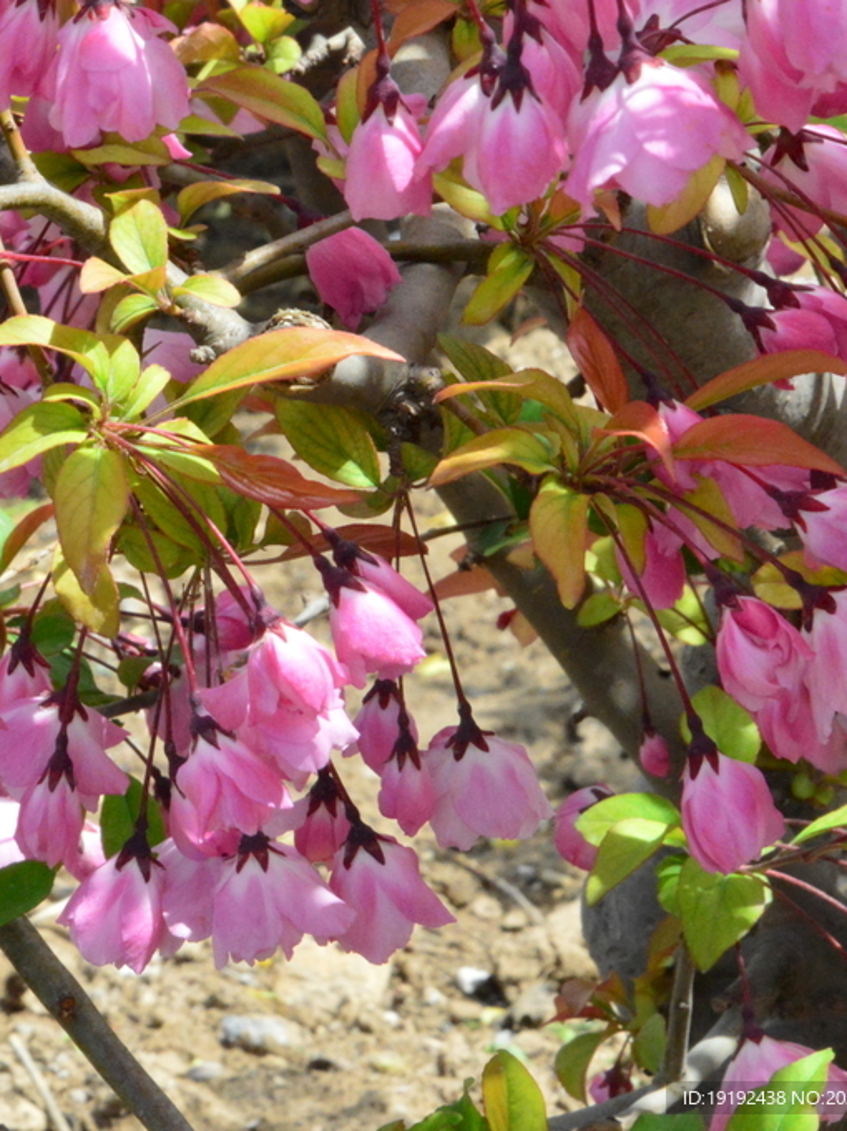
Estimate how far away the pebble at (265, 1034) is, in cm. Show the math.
Opposite edges: (219, 1034), (301, 1034)
Real size ≈ 3.6 cm
Size in the image = 301 - 219 = 82 px
Focal length ≈ 5460 px
Distance = focal length × real size / size in the image = 5460 × 3.6 / 82 = 239.7 cm
